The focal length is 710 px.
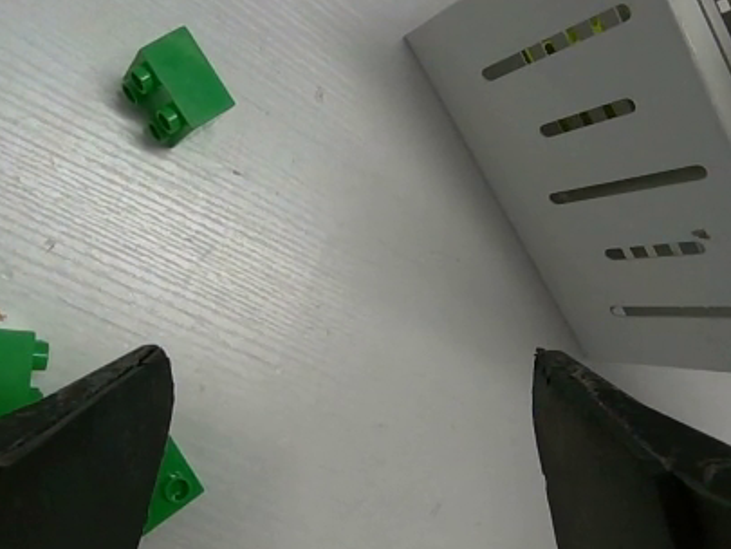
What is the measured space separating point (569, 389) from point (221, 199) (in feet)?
0.629

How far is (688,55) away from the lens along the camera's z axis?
8.88 inches

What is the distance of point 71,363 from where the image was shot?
0.252 metres

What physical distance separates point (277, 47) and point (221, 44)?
0.95 inches

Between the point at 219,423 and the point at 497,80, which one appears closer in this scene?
the point at 219,423

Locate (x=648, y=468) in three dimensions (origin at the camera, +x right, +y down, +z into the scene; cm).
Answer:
(3.4, 2.3, 8.4)

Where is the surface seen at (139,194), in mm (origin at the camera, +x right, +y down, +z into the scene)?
(-84, -30, 266)

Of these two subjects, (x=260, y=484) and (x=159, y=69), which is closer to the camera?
(x=159, y=69)

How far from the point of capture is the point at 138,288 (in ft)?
0.868

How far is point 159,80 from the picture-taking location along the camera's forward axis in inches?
9.52

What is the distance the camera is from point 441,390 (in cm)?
32.6

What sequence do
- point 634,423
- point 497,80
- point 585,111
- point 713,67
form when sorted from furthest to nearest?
1. point 497,80
2. point 585,111
3. point 713,67
4. point 634,423

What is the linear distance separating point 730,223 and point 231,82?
197mm

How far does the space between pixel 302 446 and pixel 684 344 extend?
0.170 m

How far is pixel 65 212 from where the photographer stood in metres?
0.254

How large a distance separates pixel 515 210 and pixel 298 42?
127 mm

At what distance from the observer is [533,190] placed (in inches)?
12.60

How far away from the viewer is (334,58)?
12.14 inches

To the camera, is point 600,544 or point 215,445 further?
point 215,445

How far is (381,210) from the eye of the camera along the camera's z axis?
0.316m

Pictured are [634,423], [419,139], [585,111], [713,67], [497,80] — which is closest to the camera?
[634,423]

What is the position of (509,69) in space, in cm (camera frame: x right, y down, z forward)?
(5.9, -8.3, 28.7)

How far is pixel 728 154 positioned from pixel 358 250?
0.485 ft
